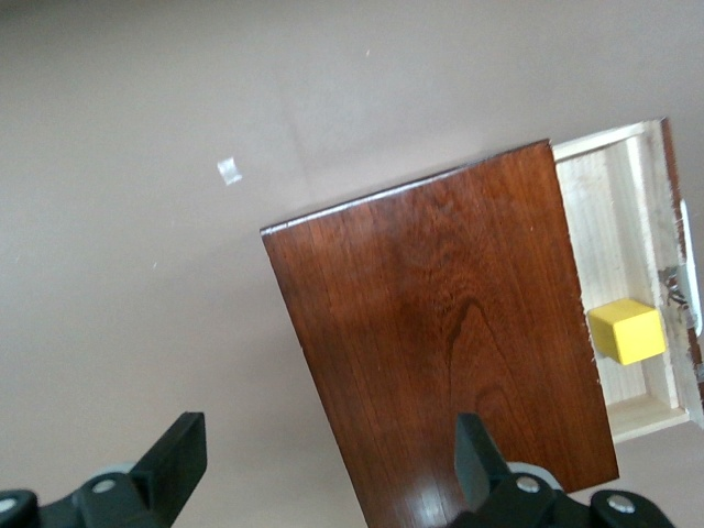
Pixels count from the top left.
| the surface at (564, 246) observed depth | 0.371 meters |
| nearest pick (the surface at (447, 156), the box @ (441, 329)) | The box @ (441, 329) |
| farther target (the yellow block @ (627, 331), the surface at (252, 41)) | The surface at (252, 41) |
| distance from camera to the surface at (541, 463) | 0.417 meters |
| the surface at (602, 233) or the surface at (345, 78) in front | The surface at (602, 233) |
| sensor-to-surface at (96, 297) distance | 0.587 meters |
